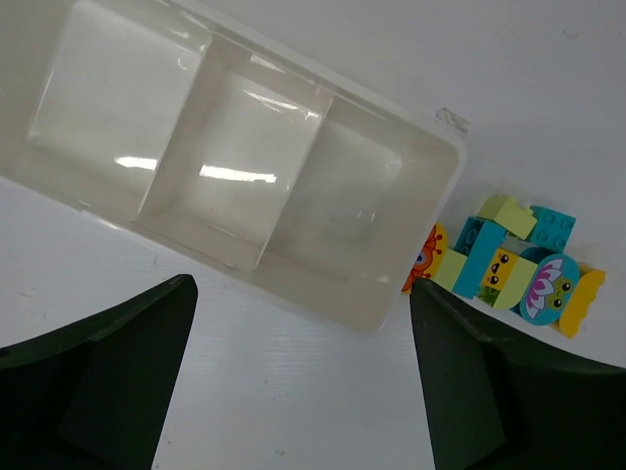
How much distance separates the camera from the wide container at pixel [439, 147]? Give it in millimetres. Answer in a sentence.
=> The wide container at pixel [439, 147] sits 256 mm from the camera.
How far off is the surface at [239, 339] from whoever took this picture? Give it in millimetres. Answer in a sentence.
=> The z-distance from the camera to the surface at [239, 339] is 351 mm.
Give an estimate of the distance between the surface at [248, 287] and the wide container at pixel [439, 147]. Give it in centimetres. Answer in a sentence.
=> Measured point to point, the surface at [248, 287] and the wide container at pixel [439, 147] are 15.1 cm apart.
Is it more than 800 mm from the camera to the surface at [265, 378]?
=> nope
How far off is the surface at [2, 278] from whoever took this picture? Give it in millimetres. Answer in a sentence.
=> The surface at [2, 278] is at a depth of 334 mm.
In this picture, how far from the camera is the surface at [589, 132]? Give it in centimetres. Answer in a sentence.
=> The surface at [589, 132] lies at roughly 33.6 cm from the camera.
